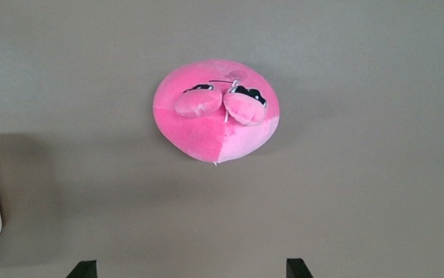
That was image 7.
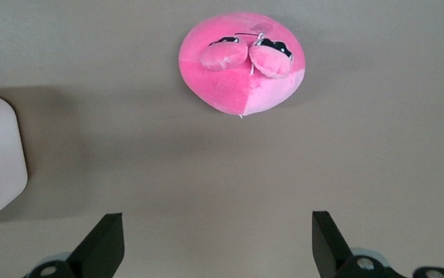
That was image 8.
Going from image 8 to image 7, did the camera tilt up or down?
Up.
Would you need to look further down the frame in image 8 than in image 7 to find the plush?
No.
